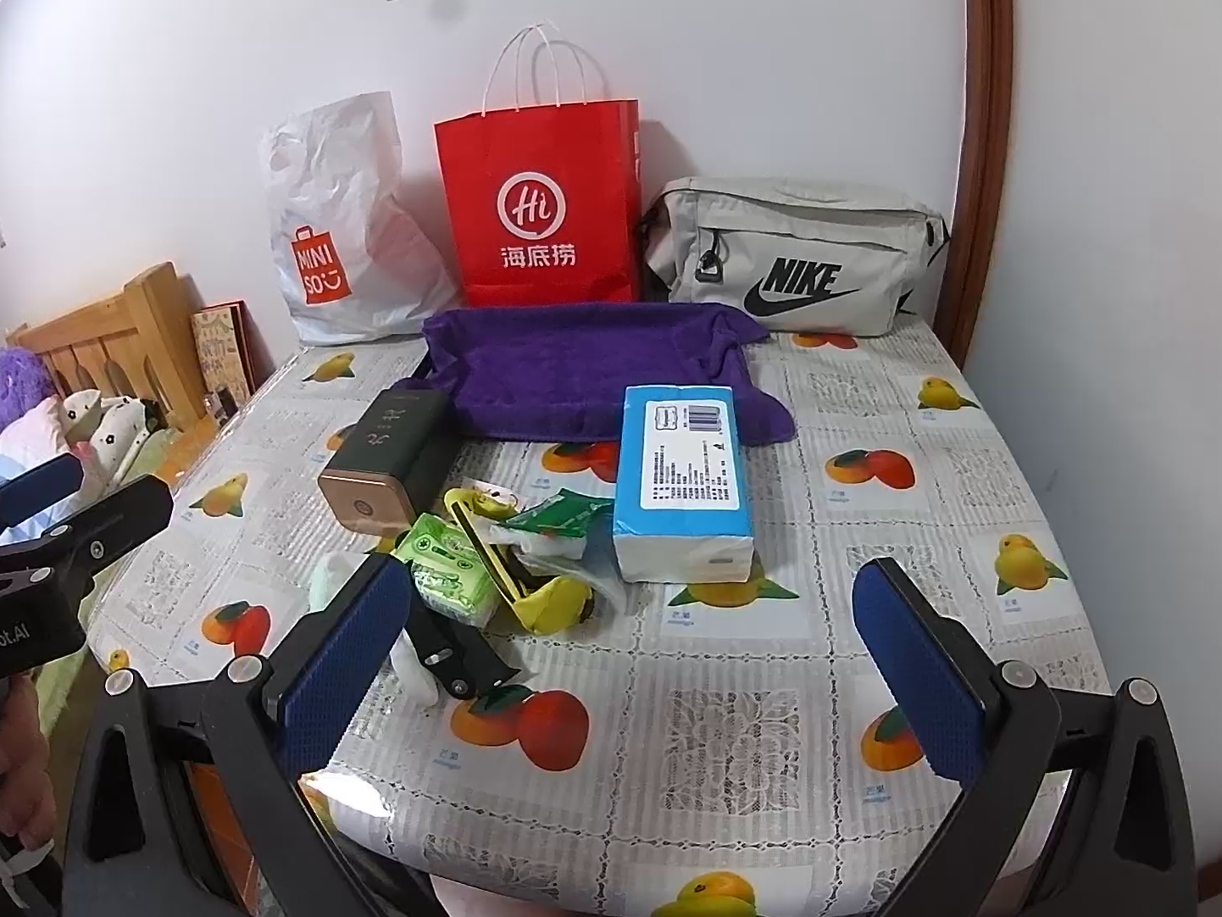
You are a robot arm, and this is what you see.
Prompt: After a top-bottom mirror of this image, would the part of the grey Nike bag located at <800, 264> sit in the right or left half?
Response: right

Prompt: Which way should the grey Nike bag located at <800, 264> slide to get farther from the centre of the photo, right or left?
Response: right

